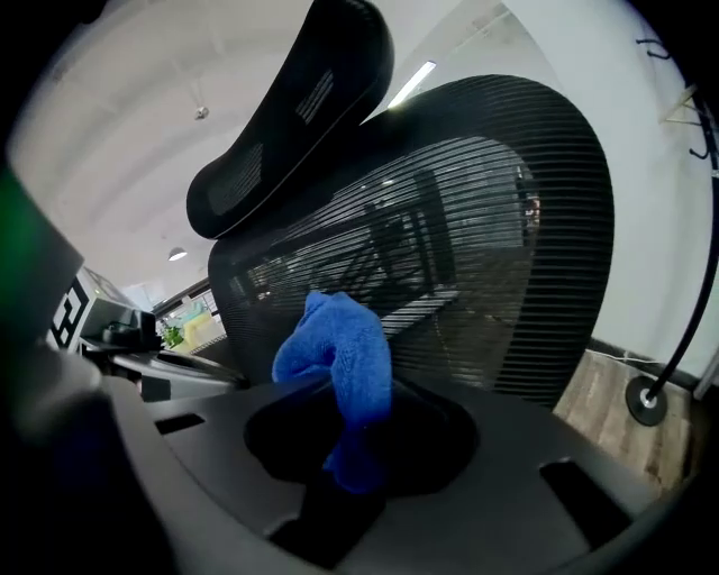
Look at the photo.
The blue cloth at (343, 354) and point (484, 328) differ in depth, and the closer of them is the blue cloth at (343, 354).
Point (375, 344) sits 3.3 inches from the camera.
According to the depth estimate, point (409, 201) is 4.3 inches from the camera.
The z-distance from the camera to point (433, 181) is 3.8 inches.
